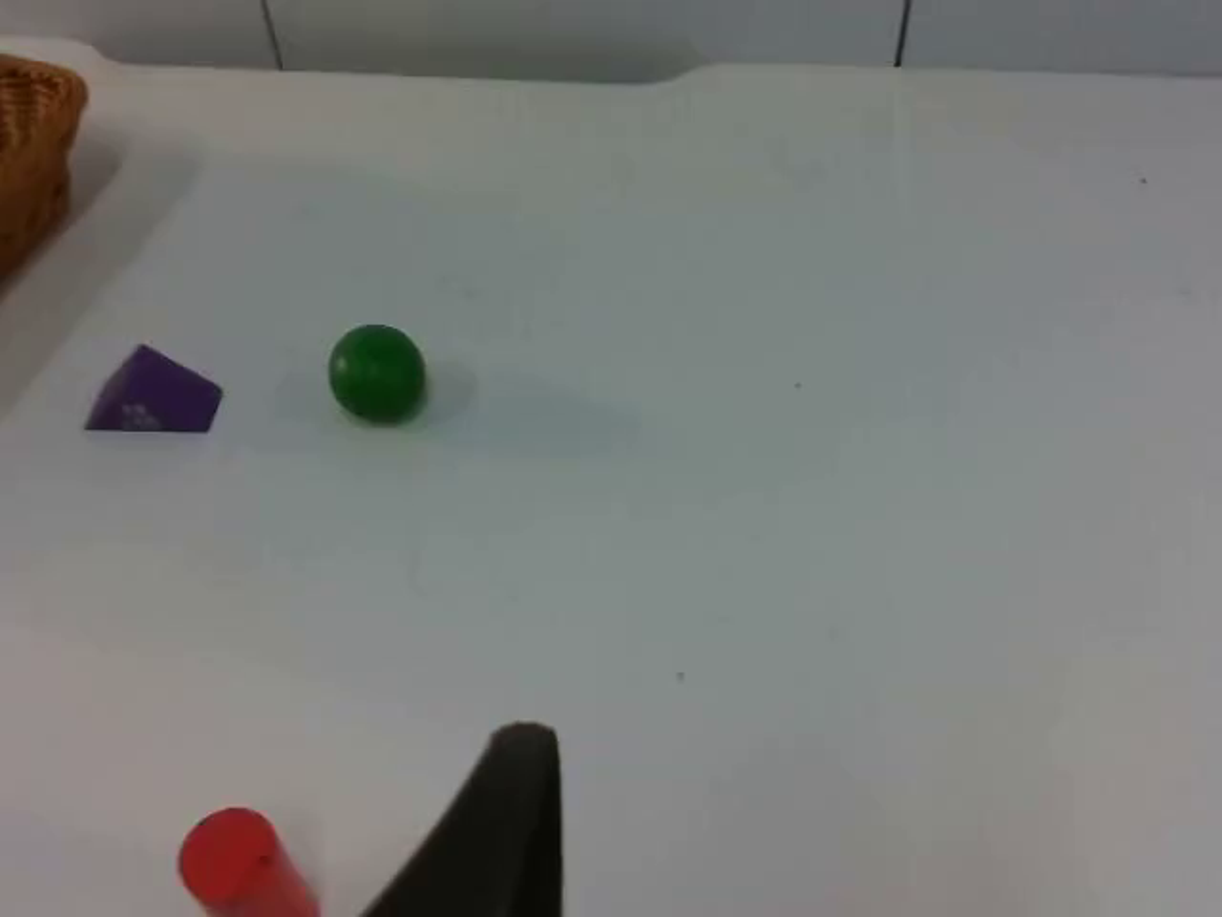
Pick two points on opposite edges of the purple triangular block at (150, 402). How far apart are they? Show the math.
Physical size ~ 5.1 cm
Endpoints: (105, 382), (209, 428)
Size in pixels = sqrt((209 - 105)**2 + (428 - 382)**2) = 114 px
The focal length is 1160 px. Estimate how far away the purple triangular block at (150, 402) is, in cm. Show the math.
Depth = focal length * physical size / size in pixels = 1160 * 5.1 / 114 = 51.9 cm
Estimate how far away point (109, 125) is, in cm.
71.0
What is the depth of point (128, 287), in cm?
60.9
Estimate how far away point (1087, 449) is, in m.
0.516
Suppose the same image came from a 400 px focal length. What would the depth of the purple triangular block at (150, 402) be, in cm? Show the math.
Depth = focal length * physical size / size in pixels = 400 * 5.1 / 114 = 17.9 cm
